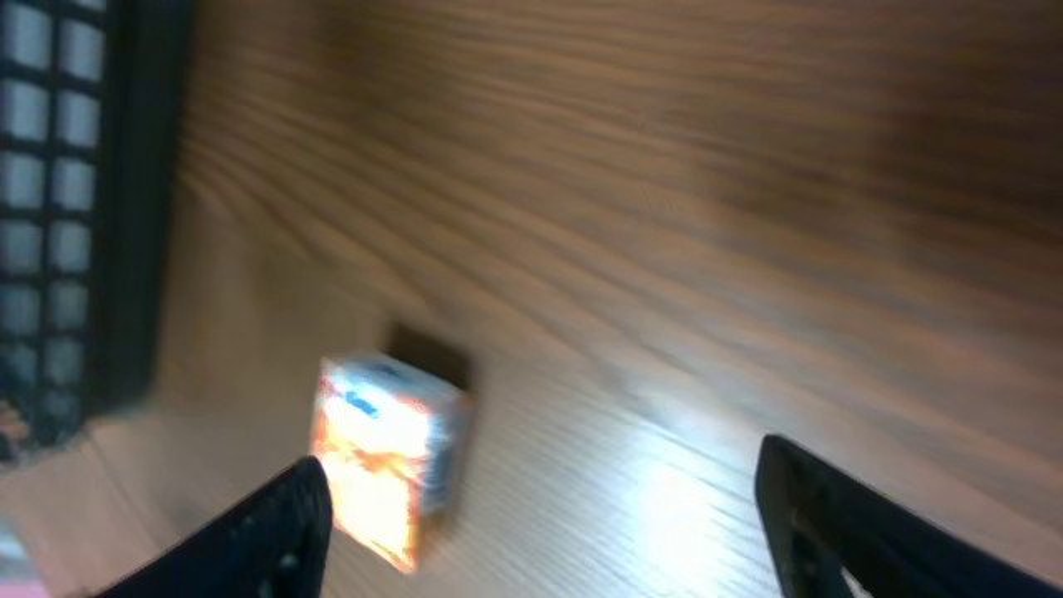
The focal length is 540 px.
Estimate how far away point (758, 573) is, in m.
0.160
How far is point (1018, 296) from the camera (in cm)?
12.5
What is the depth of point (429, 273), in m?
0.225
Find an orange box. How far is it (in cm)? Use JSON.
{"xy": [389, 409], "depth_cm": 20.1}
